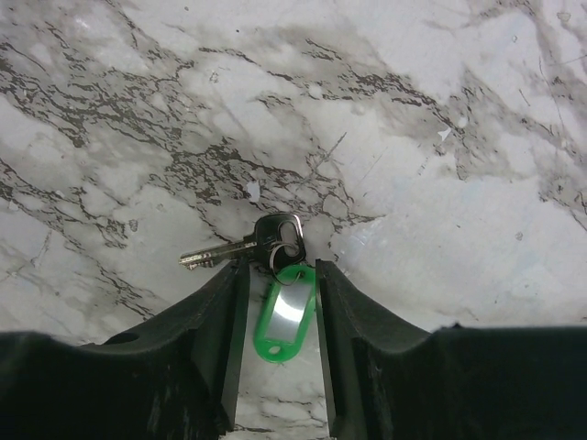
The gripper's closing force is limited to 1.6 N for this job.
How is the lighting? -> Dim but even
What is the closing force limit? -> The closing force limit is 1.6 N.
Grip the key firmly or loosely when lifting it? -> Firmly
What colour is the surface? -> White with grey veining
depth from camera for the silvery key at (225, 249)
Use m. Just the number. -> 0.152
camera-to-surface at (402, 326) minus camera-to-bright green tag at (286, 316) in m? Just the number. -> -0.075
